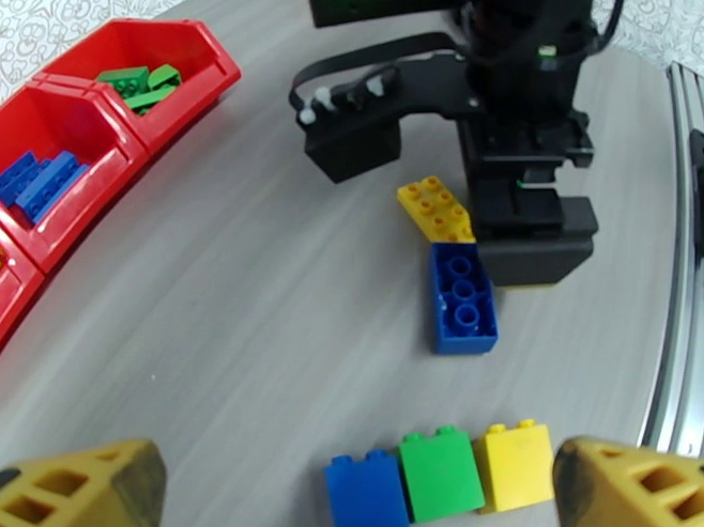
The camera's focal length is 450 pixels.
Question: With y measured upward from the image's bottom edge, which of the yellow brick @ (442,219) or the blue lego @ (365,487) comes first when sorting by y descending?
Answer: the yellow brick

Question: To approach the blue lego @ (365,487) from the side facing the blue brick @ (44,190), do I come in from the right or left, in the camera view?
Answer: left

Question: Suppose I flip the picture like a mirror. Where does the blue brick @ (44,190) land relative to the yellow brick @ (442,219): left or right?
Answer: right

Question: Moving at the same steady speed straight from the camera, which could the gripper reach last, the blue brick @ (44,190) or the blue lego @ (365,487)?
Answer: the blue brick

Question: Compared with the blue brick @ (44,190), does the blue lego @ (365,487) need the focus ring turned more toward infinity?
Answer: no

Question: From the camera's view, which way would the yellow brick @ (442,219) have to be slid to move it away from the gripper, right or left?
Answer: right

